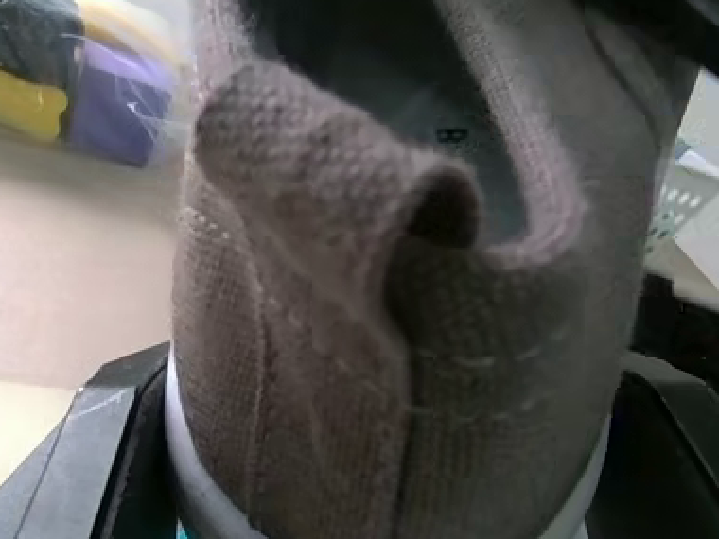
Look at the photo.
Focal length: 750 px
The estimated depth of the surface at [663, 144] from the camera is 80 mm.
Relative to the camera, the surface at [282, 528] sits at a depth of 65 mm.
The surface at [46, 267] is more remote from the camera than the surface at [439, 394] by 268 mm.
